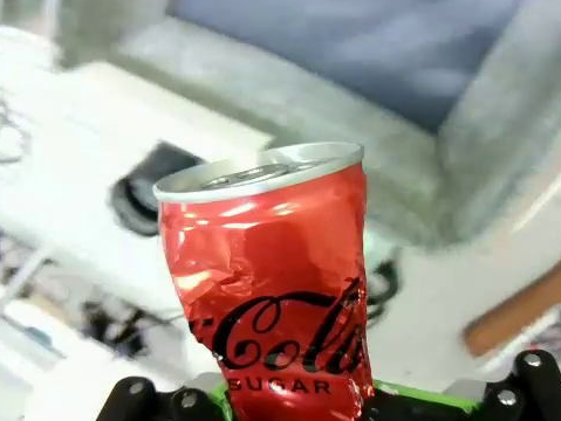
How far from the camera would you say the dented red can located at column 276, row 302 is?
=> approx. 9.9 centimeters
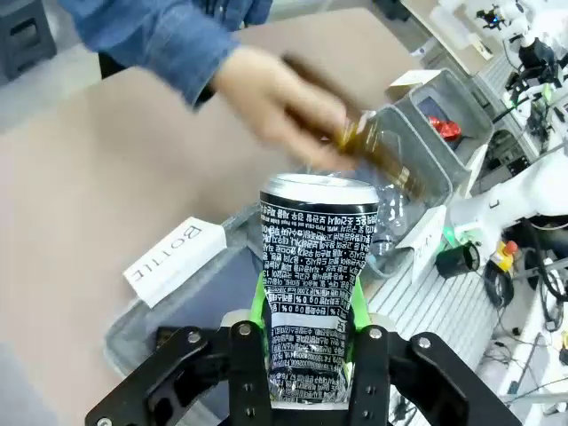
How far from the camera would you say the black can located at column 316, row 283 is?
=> approx. 11.6 centimeters
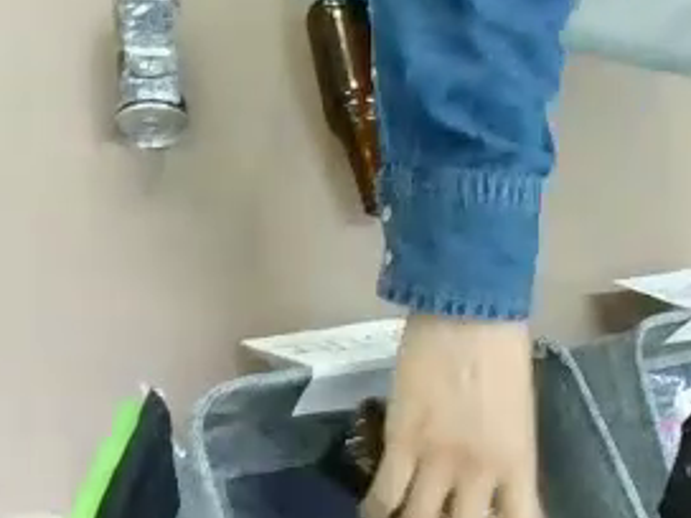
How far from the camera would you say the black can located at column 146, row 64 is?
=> approx. 62.1 centimeters
